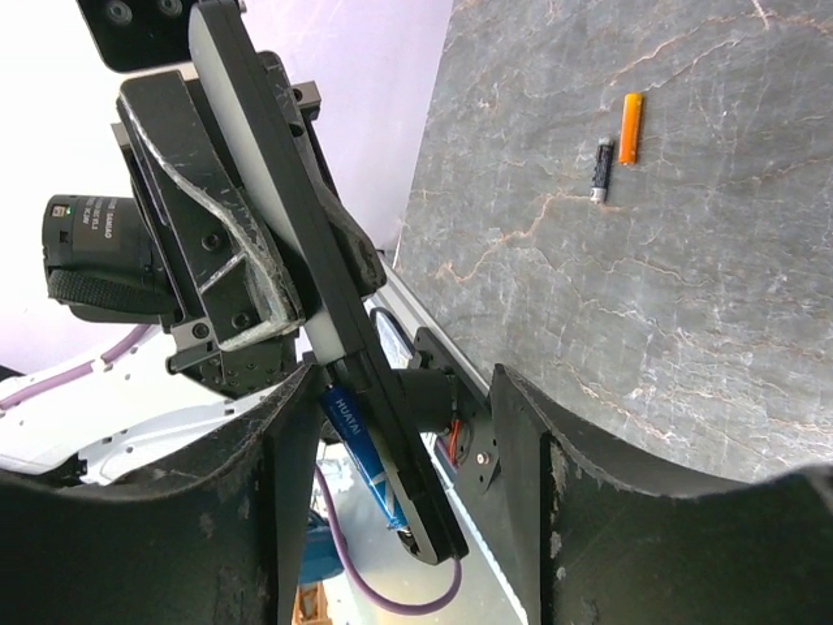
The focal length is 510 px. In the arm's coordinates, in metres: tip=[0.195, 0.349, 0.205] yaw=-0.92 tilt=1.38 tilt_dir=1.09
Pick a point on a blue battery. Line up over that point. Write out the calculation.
Blue battery: at (340, 404)
Spot straight below the gripper: (796, 387)
Gap right in the picture ≈ 0.005 m (measured in the arm's xy plane; from this camera angle, the point appears left of the landing spot)
Gap up in the picture ≈ -0.009 m
Picture right, in the arm's axes = (cos(yaw), sin(yaw)) = (cos(-0.92), sin(-0.92)) = (0.606, -0.796)
Picture up, in the arm's axes = (-sin(yaw), cos(yaw)) = (0.796, 0.606)
Move = gap right * picture right + gap up * picture up = 0.005 * (0.606, -0.796) + (-0.009) * (0.796, 0.606) = (-0.004, -0.009) m
New position = tip + move = (0.195, 0.349) + (-0.004, -0.009) = (0.191, 0.340) m
Length of the move = sqrt((-0.004)^2 + (-0.009)^2) = 0.010 m
Lined up to begin with (within 0.02 m)? 0.010 < 0.02, so yes
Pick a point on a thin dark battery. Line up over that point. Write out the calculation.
Thin dark battery: at (605, 143)
Spot straight below the gripper: (796, 387)
Gap right in the picture ≈ -0.088 m
Gap up in the picture ≈ 0.169 m
Picture right, in the arm's axes = (cos(yaw), sin(yaw)) = (cos(-0.92), sin(-0.92)) = (0.606, -0.796)
Picture up, in the arm's axes = (-sin(yaw), cos(yaw)) = (0.796, 0.606)
Move = gap right * picture right + gap up * picture up = -0.088 * (0.606, -0.796) + 0.169 * (0.796, 0.606) = (0.081, 0.172) m
New position = tip + move = (0.195, 0.349) + (0.081, 0.172) = (0.276, 0.521) m
Length of the move = sqrt(0.081^2 + 0.172^2) = 0.190 m
Lined up to begin with (within 0.02 m)? 0.190 >= 0.02, so no
